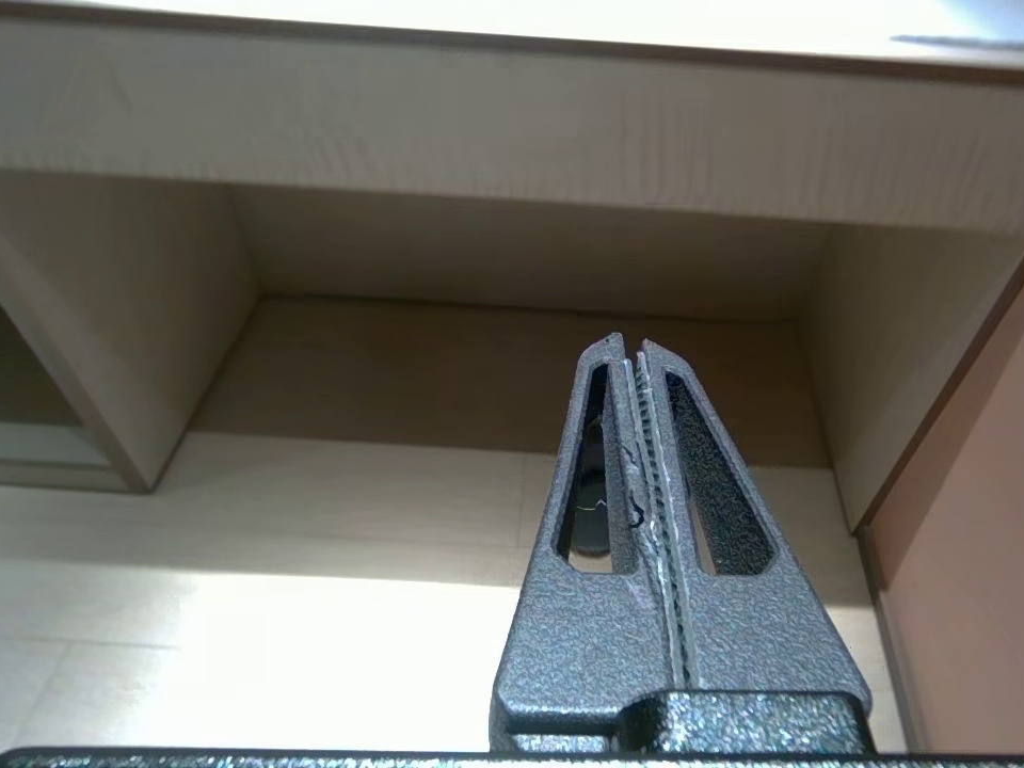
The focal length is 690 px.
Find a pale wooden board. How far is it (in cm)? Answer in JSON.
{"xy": [52, 97], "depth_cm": 64.0}
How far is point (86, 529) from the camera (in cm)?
107.9
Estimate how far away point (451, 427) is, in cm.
125.0
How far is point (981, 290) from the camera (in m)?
0.788
